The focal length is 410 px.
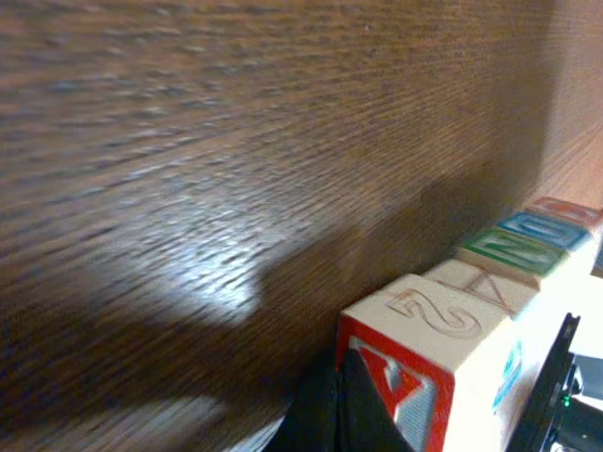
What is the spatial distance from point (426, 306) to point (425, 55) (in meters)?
0.062

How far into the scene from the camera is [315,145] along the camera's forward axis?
0.255 ft

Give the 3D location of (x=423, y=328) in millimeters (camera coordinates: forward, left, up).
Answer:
(89, -28, -23)

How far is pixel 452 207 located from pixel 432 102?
0.043m

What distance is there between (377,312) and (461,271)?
4.2cm

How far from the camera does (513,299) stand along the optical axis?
4.19 inches

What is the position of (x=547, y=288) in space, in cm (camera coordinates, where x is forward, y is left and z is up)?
(11.6, -7.4, -1.9)

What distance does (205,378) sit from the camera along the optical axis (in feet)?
0.235

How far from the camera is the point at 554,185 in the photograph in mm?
262

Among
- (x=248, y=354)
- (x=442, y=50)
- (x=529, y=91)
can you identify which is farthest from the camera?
(x=529, y=91)

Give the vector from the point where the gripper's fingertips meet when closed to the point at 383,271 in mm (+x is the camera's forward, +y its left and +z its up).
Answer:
(15, -14, 21)

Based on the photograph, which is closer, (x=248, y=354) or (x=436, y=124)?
(x=248, y=354)

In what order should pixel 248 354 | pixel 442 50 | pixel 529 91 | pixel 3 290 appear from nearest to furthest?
pixel 3 290 < pixel 248 354 < pixel 442 50 < pixel 529 91

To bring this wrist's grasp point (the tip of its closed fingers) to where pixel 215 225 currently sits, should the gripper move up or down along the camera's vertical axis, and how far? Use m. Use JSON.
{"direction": "up", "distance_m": 0.034}

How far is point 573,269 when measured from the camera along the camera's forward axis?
143 mm

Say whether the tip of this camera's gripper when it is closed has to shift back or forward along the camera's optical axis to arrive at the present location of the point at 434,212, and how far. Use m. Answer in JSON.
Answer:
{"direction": "forward", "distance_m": 0.031}

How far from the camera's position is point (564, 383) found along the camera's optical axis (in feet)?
1.654

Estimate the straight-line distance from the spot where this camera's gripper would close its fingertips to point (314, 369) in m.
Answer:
0.016

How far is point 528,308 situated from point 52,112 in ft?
0.366

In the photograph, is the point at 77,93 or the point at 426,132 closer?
the point at 77,93

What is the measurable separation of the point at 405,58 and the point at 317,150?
0.035 meters

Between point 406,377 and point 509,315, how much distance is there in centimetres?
3.4

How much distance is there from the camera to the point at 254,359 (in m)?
0.080

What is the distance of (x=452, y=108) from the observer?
0.118 metres

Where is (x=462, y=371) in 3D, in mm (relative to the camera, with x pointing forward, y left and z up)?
(79, -32, -29)

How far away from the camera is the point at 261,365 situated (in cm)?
8.2
